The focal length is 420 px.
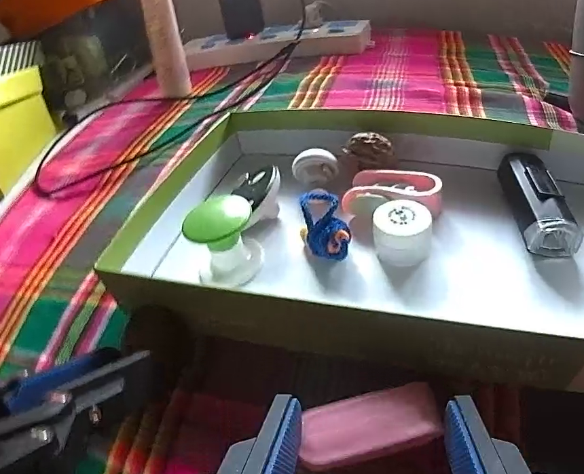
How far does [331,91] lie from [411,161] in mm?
140

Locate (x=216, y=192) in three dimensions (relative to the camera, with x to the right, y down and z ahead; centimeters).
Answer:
(-4.8, -2.9, 26.3)

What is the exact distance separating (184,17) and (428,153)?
558 mm

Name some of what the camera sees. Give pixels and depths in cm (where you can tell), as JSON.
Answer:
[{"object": "blue cord", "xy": [325, 226]}, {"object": "shallow green-sided box", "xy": [508, 352], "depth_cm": 12.0}, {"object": "white cap", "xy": [403, 230], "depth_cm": 17.7}, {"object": "pink block", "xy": [369, 434], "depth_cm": 11.6}, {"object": "walnut", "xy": [369, 148], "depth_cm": 22.1}, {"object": "cream tube", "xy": [166, 33], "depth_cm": 38.2}]

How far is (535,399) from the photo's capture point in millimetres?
126

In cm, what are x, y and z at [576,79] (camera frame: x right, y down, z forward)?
(20.4, -13.0, 24.6)

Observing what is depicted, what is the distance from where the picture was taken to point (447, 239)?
195 mm

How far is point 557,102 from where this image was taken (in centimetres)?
29.0

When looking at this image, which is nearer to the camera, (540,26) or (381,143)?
(381,143)

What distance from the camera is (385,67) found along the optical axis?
1.278ft

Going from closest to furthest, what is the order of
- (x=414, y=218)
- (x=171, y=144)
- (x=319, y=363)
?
(x=319, y=363) → (x=414, y=218) → (x=171, y=144)

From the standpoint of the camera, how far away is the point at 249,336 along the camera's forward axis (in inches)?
6.52

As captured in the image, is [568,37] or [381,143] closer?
[381,143]

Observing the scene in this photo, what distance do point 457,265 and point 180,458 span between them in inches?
5.75

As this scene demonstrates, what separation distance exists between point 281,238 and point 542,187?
135 mm

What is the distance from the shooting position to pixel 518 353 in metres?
0.119

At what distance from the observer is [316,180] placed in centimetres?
23.2

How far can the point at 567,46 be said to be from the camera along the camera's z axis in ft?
1.434
